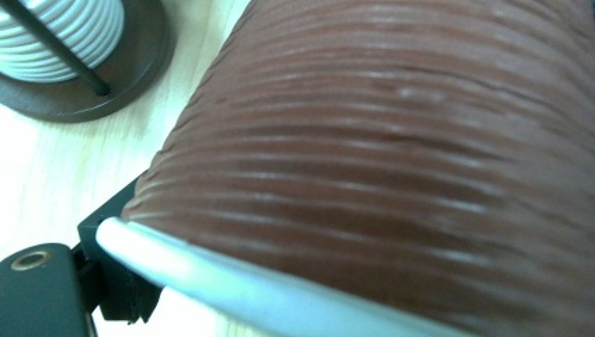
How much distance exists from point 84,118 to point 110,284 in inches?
5.20

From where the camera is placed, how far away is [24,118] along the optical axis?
0.550ft

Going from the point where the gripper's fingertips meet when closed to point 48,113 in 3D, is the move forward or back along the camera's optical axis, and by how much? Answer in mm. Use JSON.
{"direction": "forward", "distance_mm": 48}

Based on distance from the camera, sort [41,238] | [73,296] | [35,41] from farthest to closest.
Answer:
[41,238], [35,41], [73,296]

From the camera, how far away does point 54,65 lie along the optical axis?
0.489ft

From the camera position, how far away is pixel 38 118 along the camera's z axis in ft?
0.540

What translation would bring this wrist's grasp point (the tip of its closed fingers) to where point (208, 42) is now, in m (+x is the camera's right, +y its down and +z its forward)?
(-0.065, -0.080, 0.077)

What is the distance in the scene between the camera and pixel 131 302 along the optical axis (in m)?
0.074

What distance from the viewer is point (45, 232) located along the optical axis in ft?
0.510

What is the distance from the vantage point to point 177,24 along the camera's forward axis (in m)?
0.189

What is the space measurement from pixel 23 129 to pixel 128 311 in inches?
6.02

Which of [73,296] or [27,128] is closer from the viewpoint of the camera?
[73,296]

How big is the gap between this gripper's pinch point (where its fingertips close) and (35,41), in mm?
141

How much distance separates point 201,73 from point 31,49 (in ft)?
0.255

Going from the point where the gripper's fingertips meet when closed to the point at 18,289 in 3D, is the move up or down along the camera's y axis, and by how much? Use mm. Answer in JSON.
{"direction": "down", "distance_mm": 21}

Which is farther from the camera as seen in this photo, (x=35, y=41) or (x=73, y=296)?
(x=35, y=41)

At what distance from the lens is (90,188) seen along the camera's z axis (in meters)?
0.162

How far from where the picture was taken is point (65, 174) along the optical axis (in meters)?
0.163

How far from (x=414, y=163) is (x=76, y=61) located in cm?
15.2

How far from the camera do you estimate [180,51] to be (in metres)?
0.185

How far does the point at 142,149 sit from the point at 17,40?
0.068m

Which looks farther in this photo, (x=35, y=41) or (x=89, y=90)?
(x=89, y=90)

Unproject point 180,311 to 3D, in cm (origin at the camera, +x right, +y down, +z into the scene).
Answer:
(-5.9, 7.2, 15.3)

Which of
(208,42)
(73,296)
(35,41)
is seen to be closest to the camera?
(73,296)

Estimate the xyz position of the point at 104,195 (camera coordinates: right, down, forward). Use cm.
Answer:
(-10.3, 1.5, 16.2)

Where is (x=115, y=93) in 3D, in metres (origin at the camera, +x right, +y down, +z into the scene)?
(-0.099, -0.041, 0.165)

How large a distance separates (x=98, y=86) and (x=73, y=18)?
3.1cm
